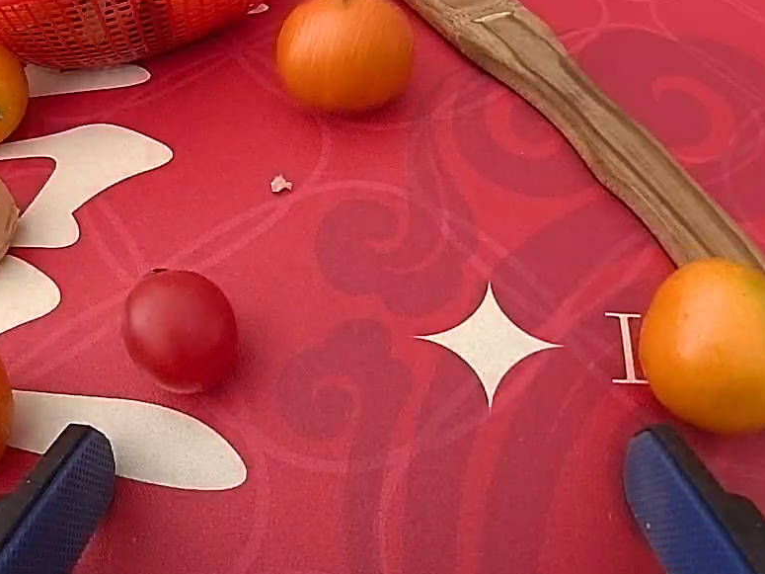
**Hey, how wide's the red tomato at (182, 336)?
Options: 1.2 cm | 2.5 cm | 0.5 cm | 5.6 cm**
2.5 cm

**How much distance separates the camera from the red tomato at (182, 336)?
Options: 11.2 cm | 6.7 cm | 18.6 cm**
11.2 cm

